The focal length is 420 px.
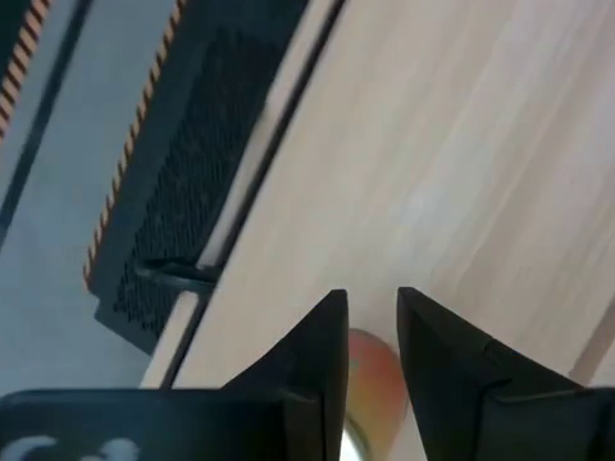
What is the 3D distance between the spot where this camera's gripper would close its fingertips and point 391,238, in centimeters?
12.6

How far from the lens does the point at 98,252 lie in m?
1.48

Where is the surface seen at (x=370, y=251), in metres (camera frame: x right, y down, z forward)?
(0.036, 0.012, 0.233)

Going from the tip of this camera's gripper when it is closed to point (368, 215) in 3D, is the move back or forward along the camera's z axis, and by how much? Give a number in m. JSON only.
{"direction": "forward", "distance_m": 0.126}

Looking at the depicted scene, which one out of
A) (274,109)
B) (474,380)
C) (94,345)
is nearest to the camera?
(474,380)

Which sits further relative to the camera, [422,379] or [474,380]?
[422,379]

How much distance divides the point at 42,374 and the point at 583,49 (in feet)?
6.24

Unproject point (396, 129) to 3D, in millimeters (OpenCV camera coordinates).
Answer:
(50, -56, 230)

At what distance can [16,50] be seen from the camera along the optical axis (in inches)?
66.01

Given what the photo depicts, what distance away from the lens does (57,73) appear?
63.25 inches

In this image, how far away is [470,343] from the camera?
71 millimetres

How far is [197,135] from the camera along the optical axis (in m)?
0.65

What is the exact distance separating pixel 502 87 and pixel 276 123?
0.14 meters

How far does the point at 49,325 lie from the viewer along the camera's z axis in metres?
1.59

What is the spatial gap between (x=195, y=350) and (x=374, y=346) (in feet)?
0.39

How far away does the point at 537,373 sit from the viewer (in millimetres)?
60

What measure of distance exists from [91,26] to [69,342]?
1155mm

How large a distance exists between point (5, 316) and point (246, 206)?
6.024 feet

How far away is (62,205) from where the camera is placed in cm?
157.9

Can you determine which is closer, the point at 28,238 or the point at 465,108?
the point at 465,108

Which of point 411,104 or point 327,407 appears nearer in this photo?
point 327,407

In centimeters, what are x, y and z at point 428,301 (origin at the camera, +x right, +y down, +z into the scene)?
(2.8, 1.7, 9.6)

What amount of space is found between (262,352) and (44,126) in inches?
68.54

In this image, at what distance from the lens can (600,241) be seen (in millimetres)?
194

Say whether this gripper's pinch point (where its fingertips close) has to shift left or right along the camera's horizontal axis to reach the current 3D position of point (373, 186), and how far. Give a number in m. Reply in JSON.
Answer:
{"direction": "right", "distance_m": 0.021}

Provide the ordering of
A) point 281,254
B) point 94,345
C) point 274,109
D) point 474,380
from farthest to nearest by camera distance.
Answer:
point 94,345, point 274,109, point 281,254, point 474,380

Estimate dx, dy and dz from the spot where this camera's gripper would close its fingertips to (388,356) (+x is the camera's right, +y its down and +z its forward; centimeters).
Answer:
(2.8, 4.9, 11.6)
